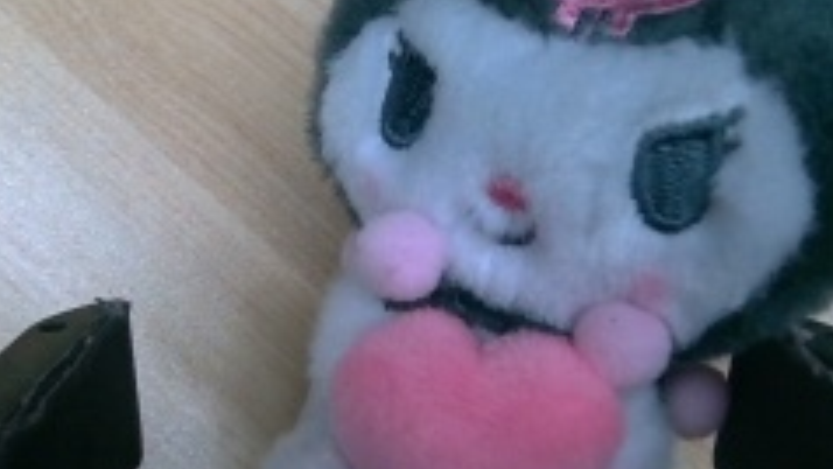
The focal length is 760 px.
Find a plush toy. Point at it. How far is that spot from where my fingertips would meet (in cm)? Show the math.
Where the fingertips would meet: pixel (422, 362), depth ≈ 11.2 cm
Plush toy: pixel (516, 355), depth ≈ 8.6 cm
Ahead = object depth - fingertip depth = 8.6 - 11.2 = -2.6 cm
Right of the fingertips ≈ 0.8 cm
Down from the fingertips ≈ -0.2 cm
Straight-line distance = √(ahead² + right² + down²) = √((-2.6)² + 0.8² + (-0.2)²) = 2.7 cm
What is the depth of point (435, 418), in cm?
8.5
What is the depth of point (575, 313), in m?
0.09
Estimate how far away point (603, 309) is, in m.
0.08
